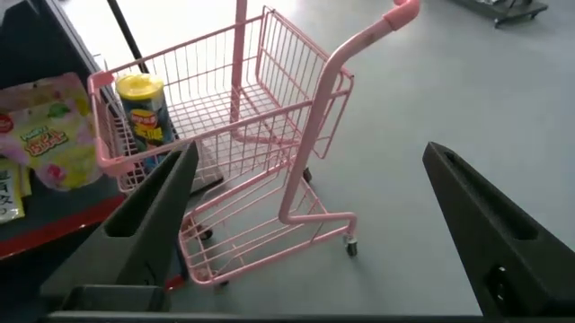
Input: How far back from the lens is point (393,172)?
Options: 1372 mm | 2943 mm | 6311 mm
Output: 1372 mm
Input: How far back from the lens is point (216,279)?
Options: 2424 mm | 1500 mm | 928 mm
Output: 928 mm
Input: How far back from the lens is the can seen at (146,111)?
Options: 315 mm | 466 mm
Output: 466 mm
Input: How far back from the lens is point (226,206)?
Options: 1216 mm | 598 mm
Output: 1216 mm
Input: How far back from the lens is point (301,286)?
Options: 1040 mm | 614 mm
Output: 1040 mm
